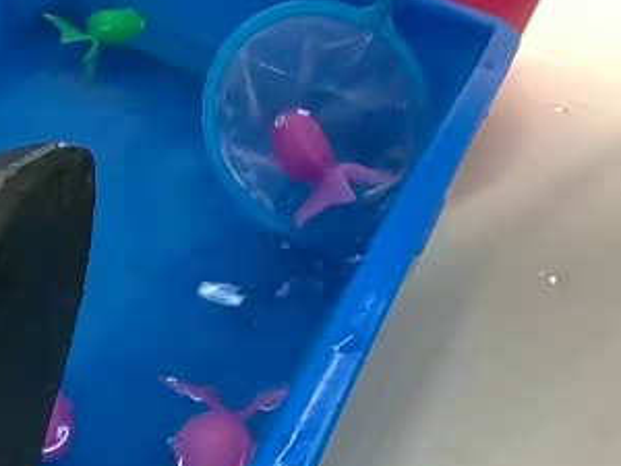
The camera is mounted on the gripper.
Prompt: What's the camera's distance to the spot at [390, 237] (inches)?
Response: From the viewpoint of this photo, the spot at [390, 237] is 7.7 in away.

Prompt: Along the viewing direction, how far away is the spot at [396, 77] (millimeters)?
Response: The z-distance from the camera to the spot at [396, 77] is 260 mm.

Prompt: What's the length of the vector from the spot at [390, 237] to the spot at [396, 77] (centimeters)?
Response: Straight-line distance, the spot at [390, 237] to the spot at [396, 77]: 8.3 cm.

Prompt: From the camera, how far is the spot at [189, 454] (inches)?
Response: The spot at [189, 454] sits 7.9 in from the camera.

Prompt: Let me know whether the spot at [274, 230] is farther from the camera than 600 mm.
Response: No.

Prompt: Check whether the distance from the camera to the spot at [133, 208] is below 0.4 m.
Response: Yes.

